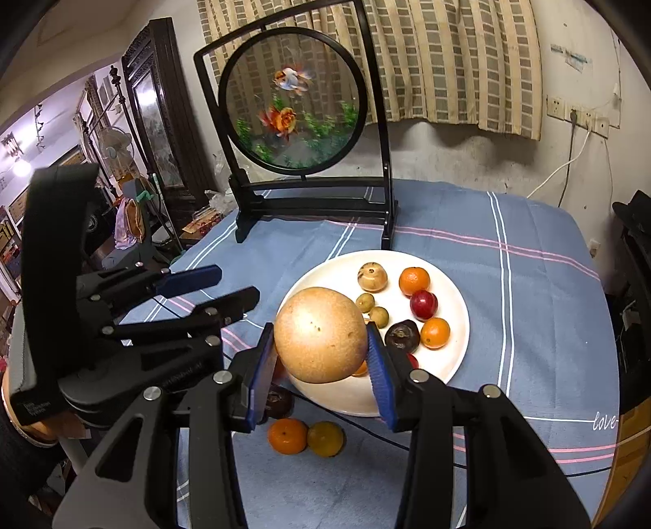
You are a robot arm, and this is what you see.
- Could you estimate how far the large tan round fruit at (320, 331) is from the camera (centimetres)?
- Roughly 10.0 centimetres from the viewpoint.
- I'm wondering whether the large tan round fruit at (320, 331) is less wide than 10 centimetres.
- Yes
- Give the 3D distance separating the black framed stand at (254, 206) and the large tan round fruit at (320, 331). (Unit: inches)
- Around 21.2 inches.
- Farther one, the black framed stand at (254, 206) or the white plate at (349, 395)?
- The black framed stand is deeper.
